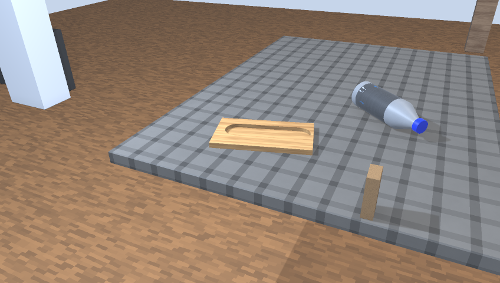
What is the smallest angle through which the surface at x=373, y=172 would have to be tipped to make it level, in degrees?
0°
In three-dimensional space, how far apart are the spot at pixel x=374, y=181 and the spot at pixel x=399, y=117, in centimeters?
30.7 centimeters
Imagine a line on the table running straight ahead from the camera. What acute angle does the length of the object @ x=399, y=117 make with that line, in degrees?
23°
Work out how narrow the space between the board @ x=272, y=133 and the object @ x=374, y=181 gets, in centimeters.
16.3 centimeters
